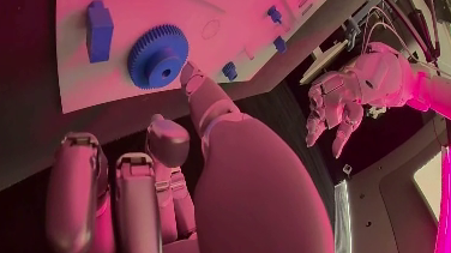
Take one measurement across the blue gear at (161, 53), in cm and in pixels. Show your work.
Physical span: about 5.7 cm
Opposite edges: (133, 82), (183, 32)
Span in the image = sqrt((183 - 133)^2 + (82 - 32)^2) = 71 px
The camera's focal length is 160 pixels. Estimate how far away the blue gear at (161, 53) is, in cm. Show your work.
Distance = focal length * physical span / span in the image = 160 * 5.7 / 71 = 12.8 cm
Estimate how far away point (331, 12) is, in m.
0.291
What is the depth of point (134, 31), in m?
0.108
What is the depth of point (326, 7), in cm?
25.2
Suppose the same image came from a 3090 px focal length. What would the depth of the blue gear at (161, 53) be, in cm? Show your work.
Distance = focal length * physical span / span in the image = 3090 * 5.7 / 71 = 248.1 cm
